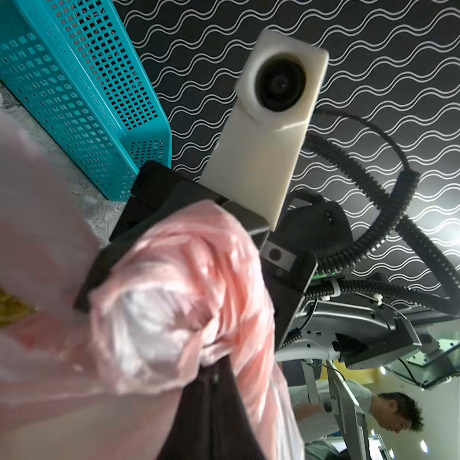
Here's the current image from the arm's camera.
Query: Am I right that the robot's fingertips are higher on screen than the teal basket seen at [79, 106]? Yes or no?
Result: No
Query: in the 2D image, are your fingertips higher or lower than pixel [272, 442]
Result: Higher
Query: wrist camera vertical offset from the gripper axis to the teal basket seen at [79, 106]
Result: Up 5.9 centimeters
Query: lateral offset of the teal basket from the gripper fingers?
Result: Left 16.6 centimeters
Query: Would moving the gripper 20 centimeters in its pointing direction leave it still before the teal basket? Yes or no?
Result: Yes
